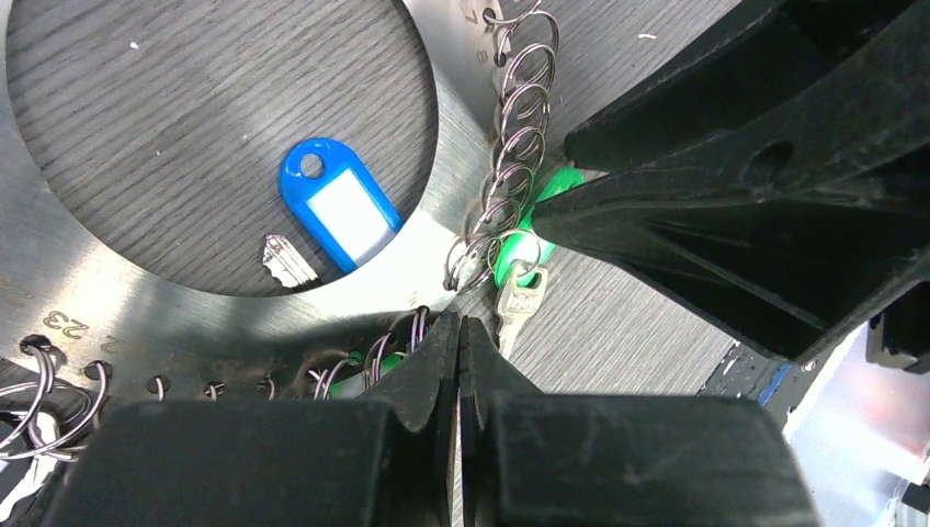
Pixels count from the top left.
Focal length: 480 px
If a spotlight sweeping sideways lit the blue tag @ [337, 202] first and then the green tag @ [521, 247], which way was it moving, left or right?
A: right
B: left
A
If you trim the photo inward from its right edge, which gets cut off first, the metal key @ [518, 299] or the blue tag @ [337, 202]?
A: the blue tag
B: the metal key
B
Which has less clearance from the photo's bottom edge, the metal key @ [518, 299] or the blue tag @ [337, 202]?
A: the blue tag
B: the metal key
B
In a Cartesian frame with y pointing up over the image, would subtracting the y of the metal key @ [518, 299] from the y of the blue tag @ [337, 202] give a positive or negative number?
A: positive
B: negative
A
